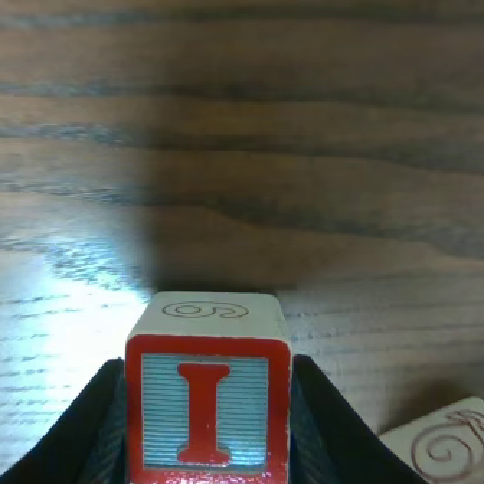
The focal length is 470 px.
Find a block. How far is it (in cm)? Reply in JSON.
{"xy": [209, 347], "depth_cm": 8.2}
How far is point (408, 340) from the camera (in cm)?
11.7
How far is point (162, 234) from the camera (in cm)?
11.2
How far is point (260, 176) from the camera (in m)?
0.108
